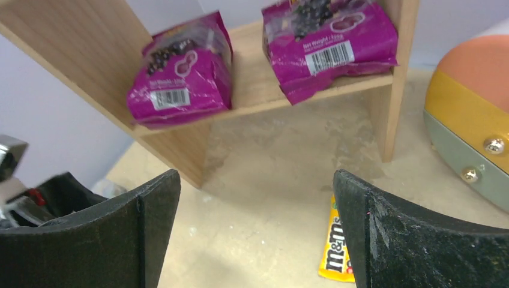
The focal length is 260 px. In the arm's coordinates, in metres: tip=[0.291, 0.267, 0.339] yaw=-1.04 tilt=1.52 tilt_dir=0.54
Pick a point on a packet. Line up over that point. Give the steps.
Packet: pixel (336, 270)
Spot straight below the gripper: (326, 274)
Offset right in the image: about 0.016 m
Offset up in the image: about 0.004 m
Image right, in the arm's axes = (cos(yaw), sin(yaw)) = (cos(-1.04), sin(-1.04)) = (0.506, -0.862)
Image up, in the arm's axes = (-sin(yaw), cos(yaw)) = (0.862, 0.506)
Move = offset right * image right + offset up * image up = 0.016 * (0.506, -0.862) + 0.004 * (0.862, 0.506) = (0.012, -0.012) m
Goal = tip + move = (0.291, 0.267) + (0.012, -0.012) = (0.303, 0.255) m
Length of the move = sqrt(0.012^2 + (-0.012)^2) = 0.017 m
Lined up already (within 0.02 m)? 0.017 < 0.02, so yes
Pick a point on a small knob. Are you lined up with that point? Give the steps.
Small knob: pixel (470, 175)
Spot straight below the gripper: (326, 274)
Offset right in the image: about 0.220 m
Offset up in the image: about 0.103 m
Image right, in the arm's axes = (cos(yaw), sin(yaw)) = (cos(-1.04), sin(-1.04)) = (0.506, -0.862)
Image up, in the arm's axes = (-sin(yaw), cos(yaw)) = (0.862, 0.506)
Move = offset right * image right + offset up * image up = 0.220 * (0.506, -0.862) + 0.103 * (0.862, 0.506) = (0.200, -0.138) m
Goal = tip + move = (0.291, 0.267) + (0.200, -0.138) = (0.491, 0.129) m
Length of the move = sqrt(0.200^2 + (-0.138)^2) = 0.243 m
Lined up (within 0.02 m)? 0.243 >= 0.02, so no
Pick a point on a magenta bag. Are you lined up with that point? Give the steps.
Magenta bag: pixel (180, 90)
Spot straight below the gripper: (326, 274)
Offset right in the image: about -0.123 m
Offset up in the image: about 0.179 m
Image right, in the arm's axes = (cos(yaw), sin(yaw)) = (cos(-1.04), sin(-1.04)) = (0.506, -0.862)
Image up, in the arm's axes = (-sin(yaw), cos(yaw)) = (0.862, 0.506)
Move = offset right * image right + offset up * image up = -0.123 * (0.506, -0.862) + 0.179 * (0.862, 0.506) = (0.092, 0.197) m
Goal = tip + move = (0.291, 0.267) + (0.092, 0.197) = (0.383, 0.464) m
Length of the move = sqrt(0.092^2 + 0.197^2) = 0.217 m
Lined up (within 0.02 m)? 0.217 >= 0.02, so no
